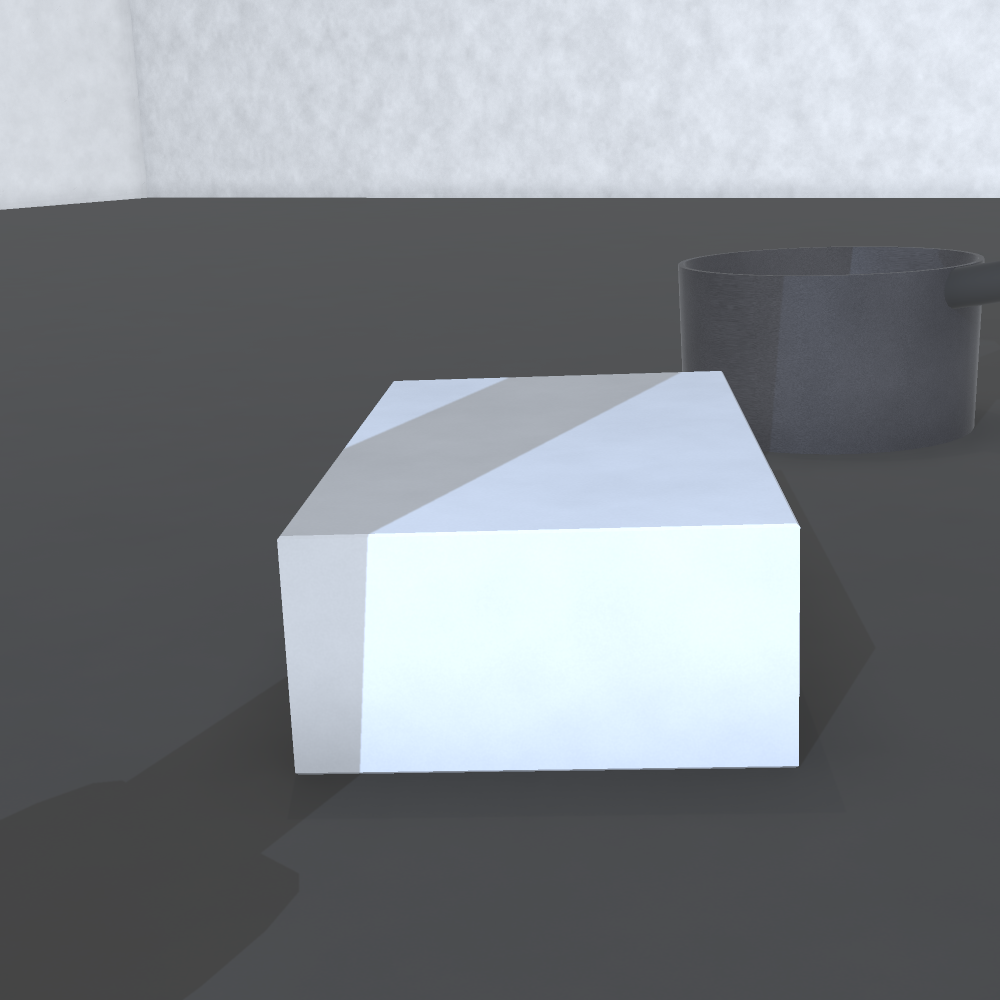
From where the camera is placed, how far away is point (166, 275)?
2.001m

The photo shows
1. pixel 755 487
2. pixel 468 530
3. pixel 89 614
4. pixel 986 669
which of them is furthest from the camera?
pixel 89 614

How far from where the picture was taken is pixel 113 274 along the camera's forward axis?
6.715 ft

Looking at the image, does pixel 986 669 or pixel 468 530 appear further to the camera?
pixel 986 669

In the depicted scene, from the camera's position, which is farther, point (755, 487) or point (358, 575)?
point (755, 487)

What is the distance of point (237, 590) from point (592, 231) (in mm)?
1886

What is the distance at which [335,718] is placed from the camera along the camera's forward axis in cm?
44.2

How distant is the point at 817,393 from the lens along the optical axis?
32.24 inches

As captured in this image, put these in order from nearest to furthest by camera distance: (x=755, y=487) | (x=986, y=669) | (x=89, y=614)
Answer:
1. (x=755, y=487)
2. (x=986, y=669)
3. (x=89, y=614)

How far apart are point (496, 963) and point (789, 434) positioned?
0.529m

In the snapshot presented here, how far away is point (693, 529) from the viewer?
42.2cm

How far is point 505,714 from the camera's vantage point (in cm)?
43.8

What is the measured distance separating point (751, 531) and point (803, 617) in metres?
0.154

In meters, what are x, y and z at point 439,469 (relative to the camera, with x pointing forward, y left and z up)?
(0.504, 0.020, 0.010)

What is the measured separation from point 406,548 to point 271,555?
260mm

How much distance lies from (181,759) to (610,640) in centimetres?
13.5

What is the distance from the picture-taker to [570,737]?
1.440 ft

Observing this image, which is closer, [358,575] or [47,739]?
[358,575]

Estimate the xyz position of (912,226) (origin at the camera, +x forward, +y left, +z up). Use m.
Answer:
(2.278, -0.606, 0.402)

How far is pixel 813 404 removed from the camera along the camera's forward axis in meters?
0.821

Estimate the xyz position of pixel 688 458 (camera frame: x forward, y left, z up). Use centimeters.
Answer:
(50.4, -6.1, 1.4)

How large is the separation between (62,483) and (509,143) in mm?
2807

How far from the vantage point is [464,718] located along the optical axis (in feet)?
1.442
